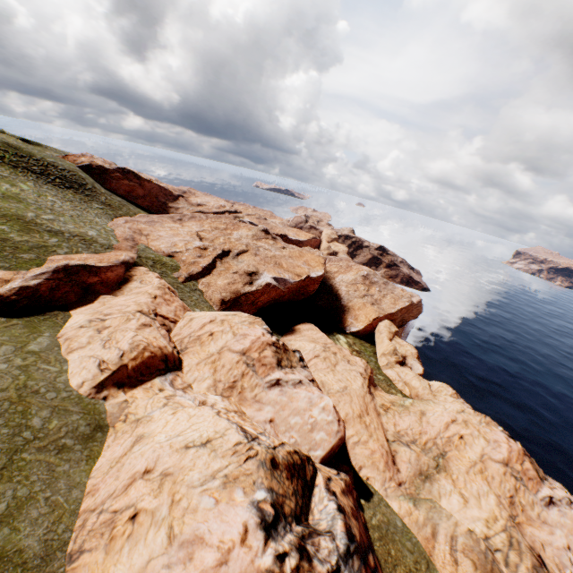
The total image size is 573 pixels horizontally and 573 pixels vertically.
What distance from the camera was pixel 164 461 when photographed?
12.4 meters

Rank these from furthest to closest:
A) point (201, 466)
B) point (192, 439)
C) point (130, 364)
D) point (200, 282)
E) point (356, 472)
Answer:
point (200, 282), point (356, 472), point (130, 364), point (192, 439), point (201, 466)

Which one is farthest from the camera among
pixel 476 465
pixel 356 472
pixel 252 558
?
pixel 476 465

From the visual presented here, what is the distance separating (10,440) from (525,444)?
5720 cm

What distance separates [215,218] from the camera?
69250mm

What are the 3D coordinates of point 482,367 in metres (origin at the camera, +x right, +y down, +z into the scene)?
(39.99, 16.56, 58.56)

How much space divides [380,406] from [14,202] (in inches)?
2002

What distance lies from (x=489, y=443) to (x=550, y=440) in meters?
28.1

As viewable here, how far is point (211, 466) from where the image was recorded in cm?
1214

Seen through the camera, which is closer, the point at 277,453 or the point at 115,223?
the point at 277,453

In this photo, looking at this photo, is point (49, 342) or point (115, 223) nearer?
point (49, 342)

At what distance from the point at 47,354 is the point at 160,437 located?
466 inches

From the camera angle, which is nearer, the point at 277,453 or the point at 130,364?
the point at 277,453

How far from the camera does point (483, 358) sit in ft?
204

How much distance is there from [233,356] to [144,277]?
17.3 meters

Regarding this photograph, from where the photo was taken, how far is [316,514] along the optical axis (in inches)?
522

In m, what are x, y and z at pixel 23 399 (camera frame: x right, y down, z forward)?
(-14.22, 6.13, 15.51)

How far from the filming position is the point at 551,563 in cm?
2108

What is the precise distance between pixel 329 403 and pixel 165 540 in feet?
47.2

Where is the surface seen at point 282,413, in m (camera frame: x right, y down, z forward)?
(-0.31, 9.65, 21.81)

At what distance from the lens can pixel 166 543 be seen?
10.2 meters

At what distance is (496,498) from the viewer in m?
23.7

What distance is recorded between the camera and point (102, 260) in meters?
32.0
